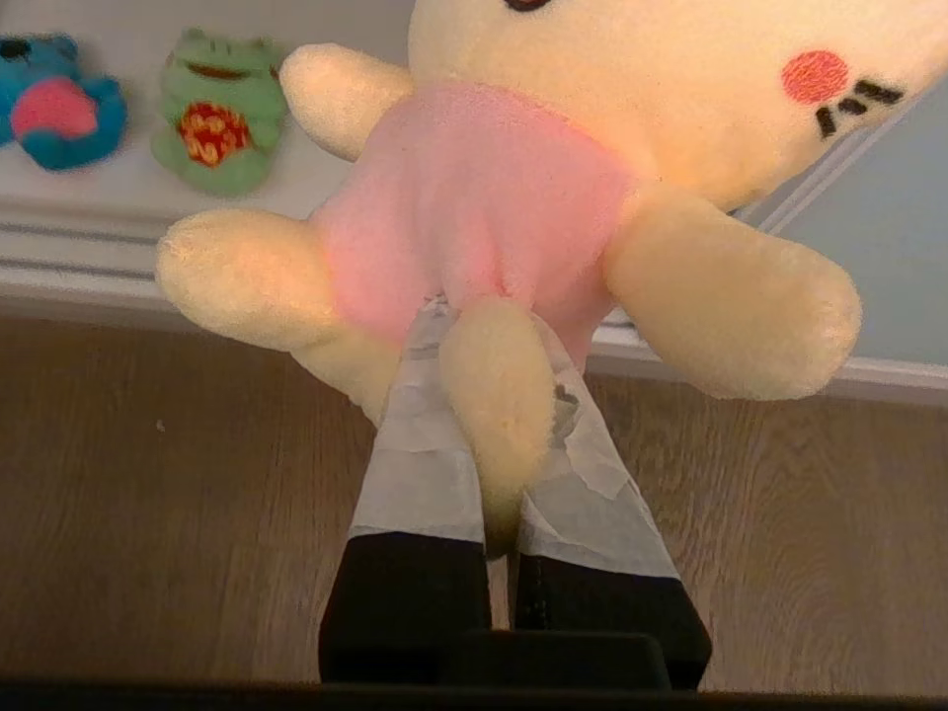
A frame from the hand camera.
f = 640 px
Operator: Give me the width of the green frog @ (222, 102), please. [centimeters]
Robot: 12.1 centimeters
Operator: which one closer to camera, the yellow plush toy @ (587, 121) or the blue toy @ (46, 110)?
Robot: The yellow plush toy
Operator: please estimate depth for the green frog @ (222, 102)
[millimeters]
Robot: 629 millimeters
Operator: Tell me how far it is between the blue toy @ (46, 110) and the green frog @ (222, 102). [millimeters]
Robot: 169 millimeters
